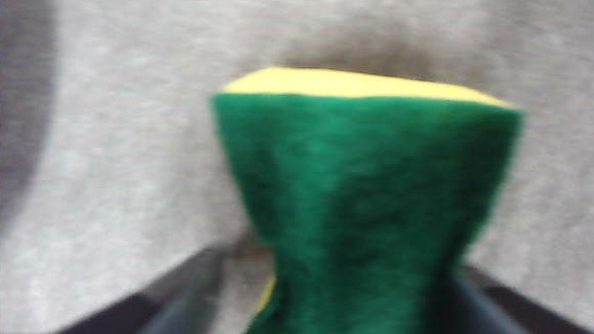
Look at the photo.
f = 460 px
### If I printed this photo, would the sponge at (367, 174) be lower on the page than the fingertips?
no

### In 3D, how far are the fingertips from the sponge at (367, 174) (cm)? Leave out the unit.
4.1

